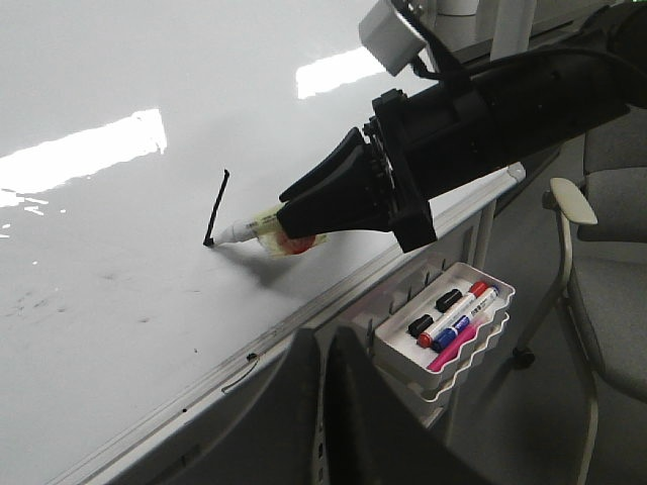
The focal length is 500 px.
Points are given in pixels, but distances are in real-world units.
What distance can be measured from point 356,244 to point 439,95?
168 mm

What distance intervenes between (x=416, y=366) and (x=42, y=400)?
36.6 cm

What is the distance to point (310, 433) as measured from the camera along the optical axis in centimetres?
7.3

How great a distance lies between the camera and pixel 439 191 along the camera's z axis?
0.951ft

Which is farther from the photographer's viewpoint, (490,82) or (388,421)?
(490,82)

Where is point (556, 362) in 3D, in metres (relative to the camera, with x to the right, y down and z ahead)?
(0.705, 0.424, 1.526)

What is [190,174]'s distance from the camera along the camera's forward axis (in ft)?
1.174

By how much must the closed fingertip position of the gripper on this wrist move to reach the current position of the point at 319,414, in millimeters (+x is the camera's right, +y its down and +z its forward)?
(-1, 8, -8)

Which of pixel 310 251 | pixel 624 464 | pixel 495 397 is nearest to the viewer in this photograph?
pixel 310 251

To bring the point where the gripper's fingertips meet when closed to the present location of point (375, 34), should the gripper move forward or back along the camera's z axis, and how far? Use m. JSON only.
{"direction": "forward", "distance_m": 0.136}

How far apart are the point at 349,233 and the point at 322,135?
0.094 meters

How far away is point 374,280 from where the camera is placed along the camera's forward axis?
40.9cm

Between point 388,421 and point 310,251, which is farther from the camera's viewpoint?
point 310,251

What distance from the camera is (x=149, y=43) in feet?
1.247

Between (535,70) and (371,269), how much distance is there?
0.666 ft

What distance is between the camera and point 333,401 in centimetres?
9.0

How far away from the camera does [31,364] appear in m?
0.264

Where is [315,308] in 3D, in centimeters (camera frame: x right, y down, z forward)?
(-0.6, 6.4, 36.7)

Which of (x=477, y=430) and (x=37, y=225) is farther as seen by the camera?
(x=477, y=430)

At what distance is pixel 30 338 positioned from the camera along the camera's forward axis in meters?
0.268

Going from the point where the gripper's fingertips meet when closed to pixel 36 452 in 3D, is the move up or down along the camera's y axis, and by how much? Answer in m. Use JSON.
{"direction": "down", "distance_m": 0.082}

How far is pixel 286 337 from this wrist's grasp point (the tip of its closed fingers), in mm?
234

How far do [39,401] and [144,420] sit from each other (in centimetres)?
5.4

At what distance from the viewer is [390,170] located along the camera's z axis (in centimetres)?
27.9

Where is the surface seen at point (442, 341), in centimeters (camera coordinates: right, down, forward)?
(13.4, 13.4, 56.6)

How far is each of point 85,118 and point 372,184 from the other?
0.195m

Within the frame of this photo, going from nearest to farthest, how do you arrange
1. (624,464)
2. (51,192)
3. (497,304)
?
(51,192), (497,304), (624,464)
